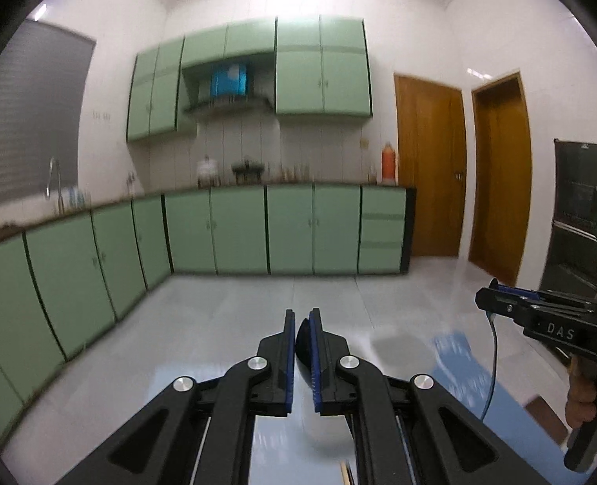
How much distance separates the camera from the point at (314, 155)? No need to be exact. In camera coordinates, the point at (314, 155) has a depth of 224 cm.
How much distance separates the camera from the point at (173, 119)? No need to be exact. In camera coordinates, the point at (173, 119) has a depth of 176 cm.
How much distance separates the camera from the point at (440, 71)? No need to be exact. In camera coordinates, the point at (440, 71) has a depth of 188 cm.
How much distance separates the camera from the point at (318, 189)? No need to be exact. In camera coordinates, the point at (318, 189) has a depth of 180 cm.
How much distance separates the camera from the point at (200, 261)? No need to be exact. In camera coordinates, the point at (200, 261) has a depth of 200 cm.
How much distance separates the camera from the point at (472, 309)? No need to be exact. In camera coordinates, the point at (472, 309) has a depth of 133 cm.
